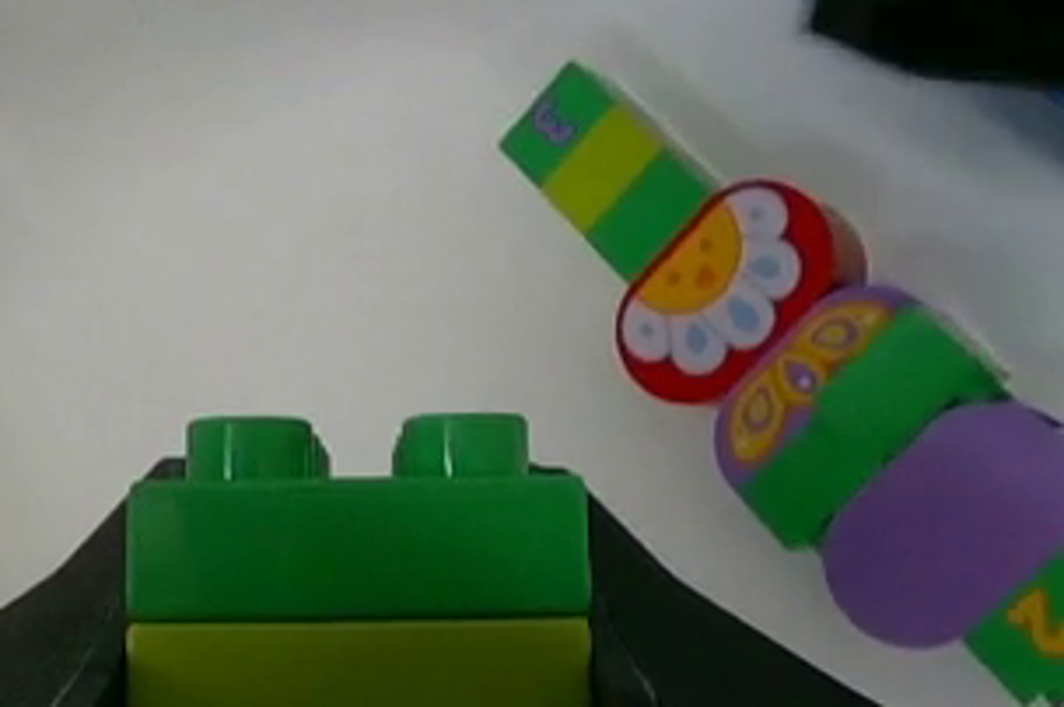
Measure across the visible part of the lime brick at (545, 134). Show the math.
Real size ≈ 3.1 cm
Edge pixels: (518, 166), (594, 79)
Size in pixels = √((594 − 518)² + (166 − 79)²) = 116 px
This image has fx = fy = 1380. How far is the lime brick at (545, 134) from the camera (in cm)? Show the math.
Depth = focal length × real size / size in pixels = 1380 × 3.1 / 116 = 36.9 cm
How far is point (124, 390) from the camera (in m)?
0.493
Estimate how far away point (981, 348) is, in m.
0.334
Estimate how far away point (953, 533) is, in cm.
30.6
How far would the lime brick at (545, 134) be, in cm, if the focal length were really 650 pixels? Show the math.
Depth = focal length × real size / size in pixels = 650 × 3.1 / 116 = 17.4 cm
